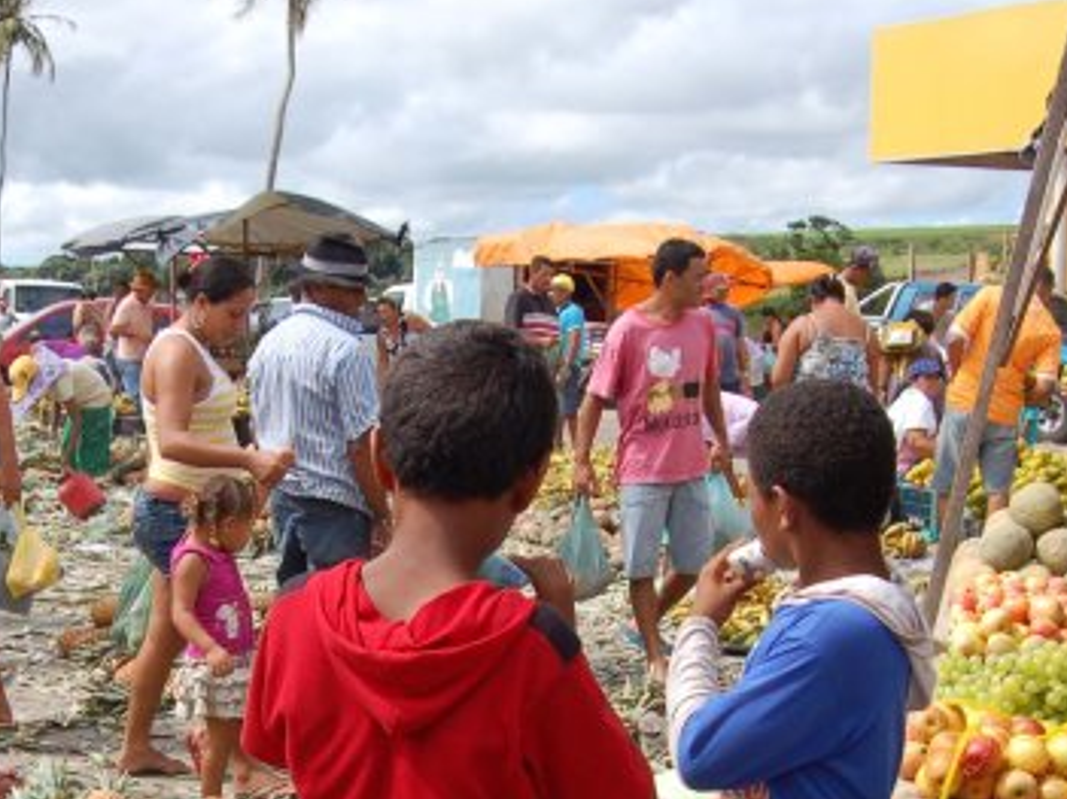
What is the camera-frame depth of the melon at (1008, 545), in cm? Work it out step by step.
Edges: (983, 530), (1029, 561)
Actual size parallel to the image plane ~ 30.0 cm
Size in the image = sqrt((1029 - 983)**2 + (561 - 530)**2) = 55 px
Focal length ~ 1510 px
Distance from the camera = focal length * actual size / size in the image = 1510 * 30.0 / 55 = 823.6 cm
